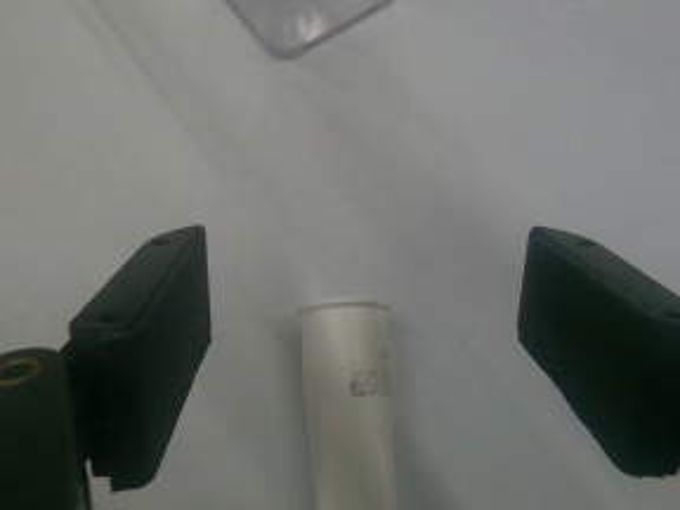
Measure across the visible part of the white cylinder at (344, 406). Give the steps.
Real size ≈ 2.1 cm
Opposite edges: (308, 409), (390, 403)
Size in pixels = √((390 - 308)² + (409 - 403)²) = 82 px
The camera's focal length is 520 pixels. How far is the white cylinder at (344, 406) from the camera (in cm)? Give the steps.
Distance from the camera = focal length × real size / size in pixels = 520 × 2.1 / 82 = 13.3 cm
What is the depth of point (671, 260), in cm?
17.3
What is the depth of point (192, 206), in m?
0.169
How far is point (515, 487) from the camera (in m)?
0.145
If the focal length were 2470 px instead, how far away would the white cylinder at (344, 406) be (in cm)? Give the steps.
Distance from the camera = focal length × real size / size in pixels = 2470 × 2.1 / 82 = 63.3 cm
